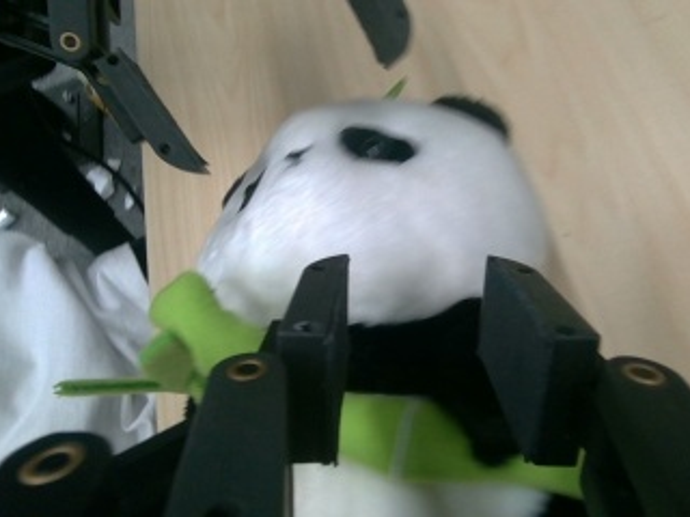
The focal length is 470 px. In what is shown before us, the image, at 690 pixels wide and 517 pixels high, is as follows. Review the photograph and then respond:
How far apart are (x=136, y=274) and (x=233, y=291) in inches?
10.34

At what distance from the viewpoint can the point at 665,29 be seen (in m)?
0.257

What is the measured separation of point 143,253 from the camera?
39.3 cm

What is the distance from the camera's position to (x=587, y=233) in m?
0.228

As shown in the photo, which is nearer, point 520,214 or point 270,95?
point 520,214

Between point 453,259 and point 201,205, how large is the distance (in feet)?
0.642

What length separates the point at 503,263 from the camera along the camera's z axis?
3.88 inches

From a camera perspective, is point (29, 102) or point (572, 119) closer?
point (572, 119)

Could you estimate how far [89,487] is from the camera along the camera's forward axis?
0.172 feet

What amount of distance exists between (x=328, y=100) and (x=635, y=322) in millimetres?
214

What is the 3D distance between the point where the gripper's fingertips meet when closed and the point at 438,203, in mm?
43

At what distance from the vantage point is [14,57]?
0.333 metres

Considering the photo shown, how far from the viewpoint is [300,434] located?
7.6 cm

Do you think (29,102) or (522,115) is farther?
(29,102)

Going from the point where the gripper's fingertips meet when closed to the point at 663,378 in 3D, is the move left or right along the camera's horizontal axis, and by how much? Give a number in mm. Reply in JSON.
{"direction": "right", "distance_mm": 31}

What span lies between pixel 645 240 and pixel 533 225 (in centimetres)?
10.4

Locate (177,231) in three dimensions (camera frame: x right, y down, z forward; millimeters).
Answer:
(-101, -16, 289)

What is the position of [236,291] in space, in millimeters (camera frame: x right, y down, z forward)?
(-34, 11, 150)

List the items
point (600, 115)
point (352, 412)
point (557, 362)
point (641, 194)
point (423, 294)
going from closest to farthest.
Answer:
point (557, 362)
point (352, 412)
point (423, 294)
point (641, 194)
point (600, 115)

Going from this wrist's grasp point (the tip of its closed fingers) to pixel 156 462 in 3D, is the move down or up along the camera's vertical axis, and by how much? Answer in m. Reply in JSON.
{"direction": "down", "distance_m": 0.018}

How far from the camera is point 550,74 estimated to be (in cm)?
26.6

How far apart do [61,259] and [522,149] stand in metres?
0.371

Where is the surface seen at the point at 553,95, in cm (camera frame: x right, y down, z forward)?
(11.9, -9.3, 26.0)

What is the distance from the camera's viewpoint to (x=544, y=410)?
7.2cm

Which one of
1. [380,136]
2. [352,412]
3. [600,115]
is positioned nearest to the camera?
[352,412]

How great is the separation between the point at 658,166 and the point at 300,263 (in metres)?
0.203

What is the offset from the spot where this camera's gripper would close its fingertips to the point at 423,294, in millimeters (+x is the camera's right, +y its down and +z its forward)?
(9, 2, 27)
